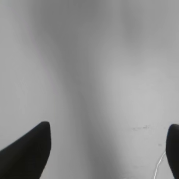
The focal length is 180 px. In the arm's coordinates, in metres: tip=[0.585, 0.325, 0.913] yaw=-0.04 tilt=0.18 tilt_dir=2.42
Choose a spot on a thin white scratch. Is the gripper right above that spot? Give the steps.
Thin white scratch: at (160, 162)
Spot straight below the gripper: (122, 85)
Offset right in the picture ≈ 0.055 m
Offset up in the picture ≈ -0.109 m
Picture right, in the arm's axes = (cos(yaw), sin(yaw)) = (cos(-0.04), sin(-0.04)) = (0.999, -0.040)
Picture up, in the arm's axes = (-sin(yaw), cos(yaw)) = (0.040, 0.999)
Move = offset right × picture right + offset up × picture up = 0.055 × (0.999, -0.040) + (-0.109) × (0.040, 0.999) = (0.051, -0.111) m
Goal = tip + move = (0.585, 0.325) + (0.051, -0.111) = (0.636, 0.214) m
Distance to move = √(0.051² + (-0.111)²) = 0.122 m
Lined up (within 0.02 m)? 0.122 ≥ 0.02, so no
